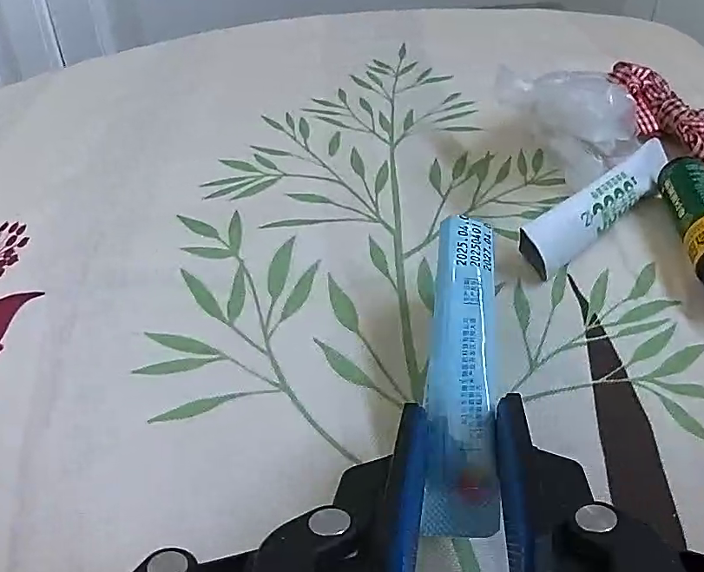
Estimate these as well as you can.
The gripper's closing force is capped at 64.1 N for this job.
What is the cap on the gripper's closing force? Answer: 64.1 N
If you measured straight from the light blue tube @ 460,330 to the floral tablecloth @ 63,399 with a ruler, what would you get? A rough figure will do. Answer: approx. 0.13 m
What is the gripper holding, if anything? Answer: A light blue tube or packet
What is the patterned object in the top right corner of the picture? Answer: It is a bunched-up piece of red and white checked fabric.
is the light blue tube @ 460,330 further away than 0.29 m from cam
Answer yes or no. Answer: no
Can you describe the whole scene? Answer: A black and blue gripper reaches over a table covered with a cream cloth printed with green leafy branches, and a light blue tube with printed text is between its jaws. To the right are a white tube with green lettering, a green and yellow container, some clear crumpled plastic and a red and white checked cloth.
